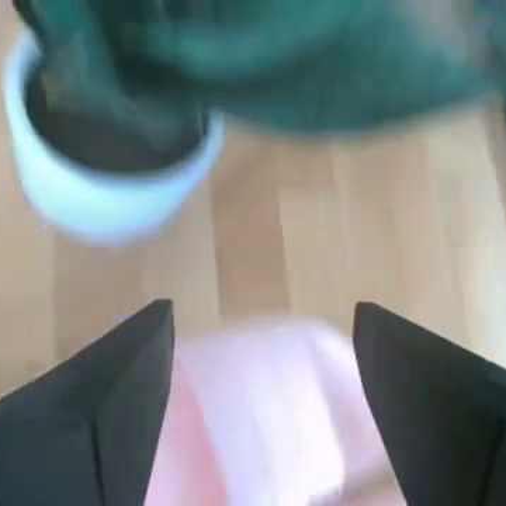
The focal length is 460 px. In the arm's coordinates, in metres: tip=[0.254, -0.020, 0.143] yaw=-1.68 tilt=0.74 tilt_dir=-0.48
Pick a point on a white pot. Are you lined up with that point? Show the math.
White pot: pixel (108, 208)
Going straight down, the gripper lands at: (154, 373)
Error right in the image ≈ -0.034 m
Error up in the image ≈ 0.076 m
Image right, in the arm's axes = (cos(yaw), sin(yaw)) = (cos(-1.68), sin(-1.68)) = (-0.109, -0.994)
Image up, in the arm's axes = (-sin(yaw), cos(yaw)) = (0.994, -0.109)
Move = error right × image right + error up × image up = -0.034 × (-0.109, -0.994) + 0.076 × (0.994, -0.109) = (0.079, 0.026) m
Target = tip + move = (0.254, -0.020) + (0.079, 0.026) = (0.333, 0.006) m
Length of the move = √(0.079² + 0.026²) = 0.083 m
Lined up (within 0.02 m)? 0.083 ≥ 0.02, so no
